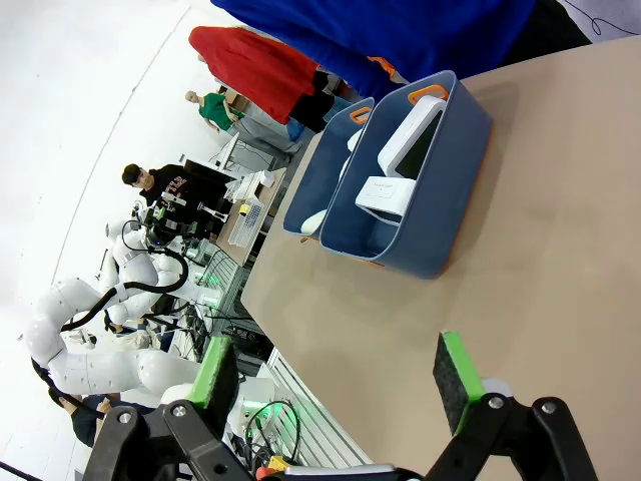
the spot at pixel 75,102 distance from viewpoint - 3.17 metres.
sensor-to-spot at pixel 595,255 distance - 0.27 metres.
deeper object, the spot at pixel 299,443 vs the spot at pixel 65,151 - The spot at pixel 65,151.
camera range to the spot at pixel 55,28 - 2.95 metres.
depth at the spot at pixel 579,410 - 0.24 metres.
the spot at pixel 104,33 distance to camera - 3.28 metres.
